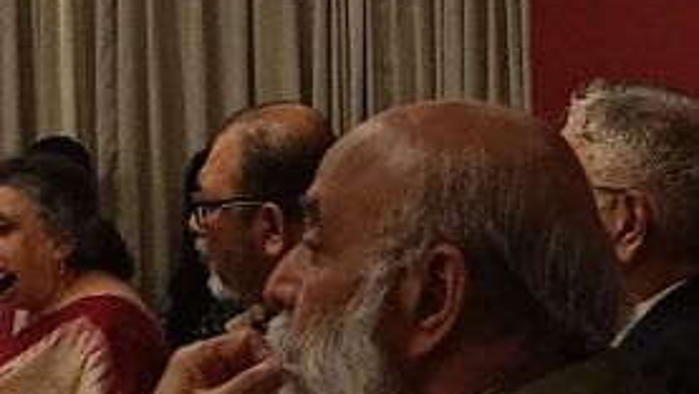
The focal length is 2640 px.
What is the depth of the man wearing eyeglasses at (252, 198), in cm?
390.4
